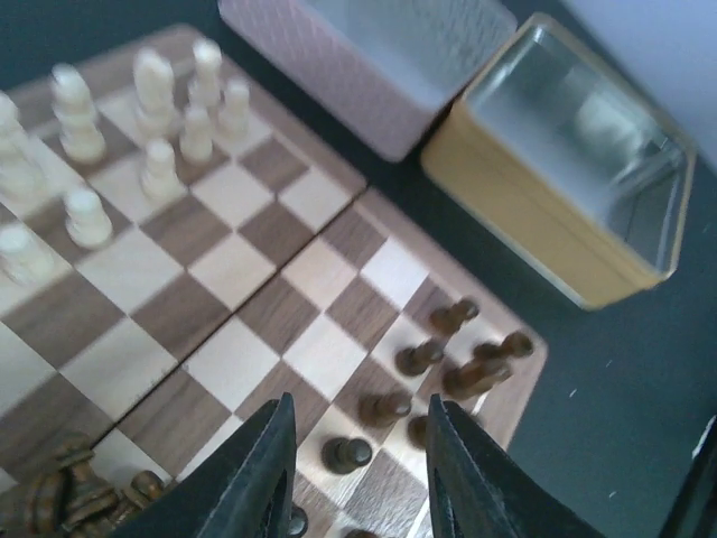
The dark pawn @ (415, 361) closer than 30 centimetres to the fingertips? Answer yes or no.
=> yes
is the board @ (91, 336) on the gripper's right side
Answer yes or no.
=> no
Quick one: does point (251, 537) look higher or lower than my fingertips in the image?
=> lower
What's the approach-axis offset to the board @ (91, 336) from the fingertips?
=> 0.068 metres
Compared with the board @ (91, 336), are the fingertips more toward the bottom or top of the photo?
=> bottom
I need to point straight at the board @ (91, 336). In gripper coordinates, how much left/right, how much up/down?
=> 0.106 metres left, then 0.024 metres down
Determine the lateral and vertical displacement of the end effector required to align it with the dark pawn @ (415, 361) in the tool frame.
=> 0.023 metres right, then 0.053 metres down
